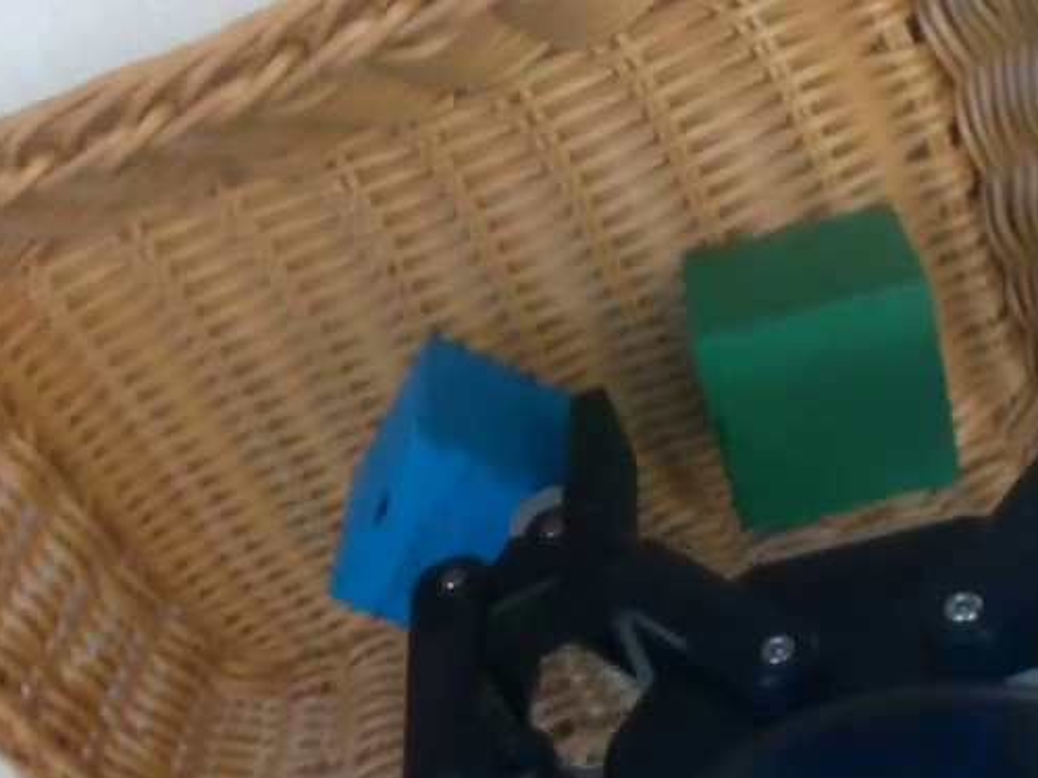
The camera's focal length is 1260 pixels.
Seen from behind a backlit sign showing this photo, does the blue block located at (442, 479) appear to the right or left of the green block located at (820, 365)? -> right
In image coordinates where x increases rightward, what sign, positive or negative, does the horizontal displacement from the green block located at (820, 365) to the blue block located at (442, 479) have? -> negative
Suppose the picture is shown in a mirror. Does the wicker basket located at (177, 273) then appear on the left? -> no
